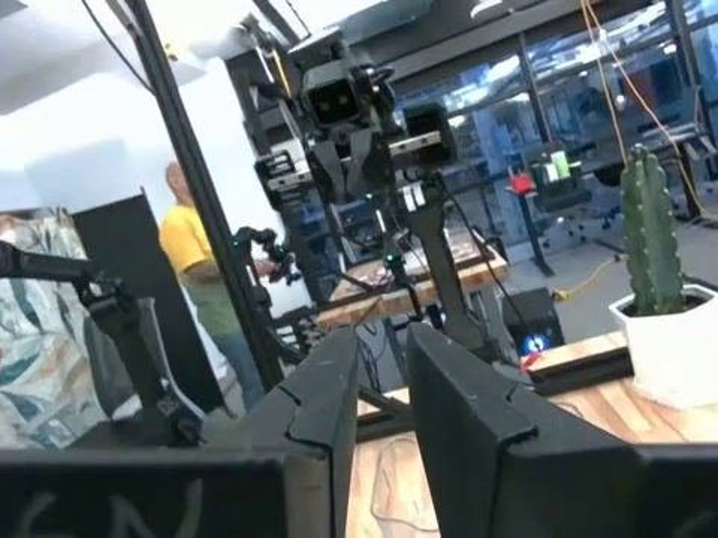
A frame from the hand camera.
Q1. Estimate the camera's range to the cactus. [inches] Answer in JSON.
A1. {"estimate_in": 25.7}

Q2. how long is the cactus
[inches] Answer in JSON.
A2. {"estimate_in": 9.5}

